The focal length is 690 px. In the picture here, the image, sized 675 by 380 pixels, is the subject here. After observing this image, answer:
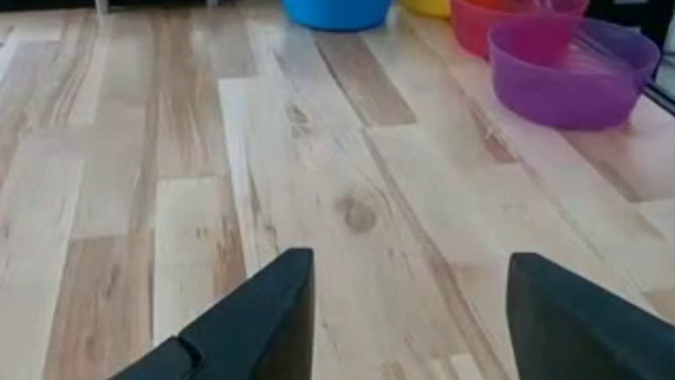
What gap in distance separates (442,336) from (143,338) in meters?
0.132

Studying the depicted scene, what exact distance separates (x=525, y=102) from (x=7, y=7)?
528 millimetres

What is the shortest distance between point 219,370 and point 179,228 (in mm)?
315

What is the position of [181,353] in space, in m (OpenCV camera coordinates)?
(-0.016, 0.017, 0.072)

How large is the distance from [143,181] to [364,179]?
0.435 ft

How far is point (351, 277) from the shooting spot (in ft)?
1.119

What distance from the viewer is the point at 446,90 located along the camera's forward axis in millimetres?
528

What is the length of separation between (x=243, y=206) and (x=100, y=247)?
7.9cm

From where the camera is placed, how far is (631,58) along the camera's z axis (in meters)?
0.497

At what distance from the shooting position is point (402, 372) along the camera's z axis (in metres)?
0.289

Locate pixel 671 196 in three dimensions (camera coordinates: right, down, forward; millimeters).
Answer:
(197, 4, 400)

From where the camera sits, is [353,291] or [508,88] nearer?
[353,291]

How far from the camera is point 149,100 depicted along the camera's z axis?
512 millimetres

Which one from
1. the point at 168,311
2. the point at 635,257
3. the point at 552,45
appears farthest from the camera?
the point at 552,45

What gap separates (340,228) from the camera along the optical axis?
14.74 inches

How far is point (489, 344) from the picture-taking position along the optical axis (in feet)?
0.989

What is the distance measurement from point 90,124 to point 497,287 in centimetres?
30.5

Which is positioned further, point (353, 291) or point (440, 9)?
point (440, 9)

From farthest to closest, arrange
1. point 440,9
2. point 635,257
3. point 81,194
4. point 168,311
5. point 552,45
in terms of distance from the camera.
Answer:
1. point 440,9
2. point 552,45
3. point 81,194
4. point 635,257
5. point 168,311

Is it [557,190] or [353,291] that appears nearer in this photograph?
[353,291]

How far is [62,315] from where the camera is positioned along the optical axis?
1.043 ft

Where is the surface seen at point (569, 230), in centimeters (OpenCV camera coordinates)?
(12.7, 2.2, 37.4)

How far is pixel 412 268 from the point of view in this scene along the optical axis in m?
0.346
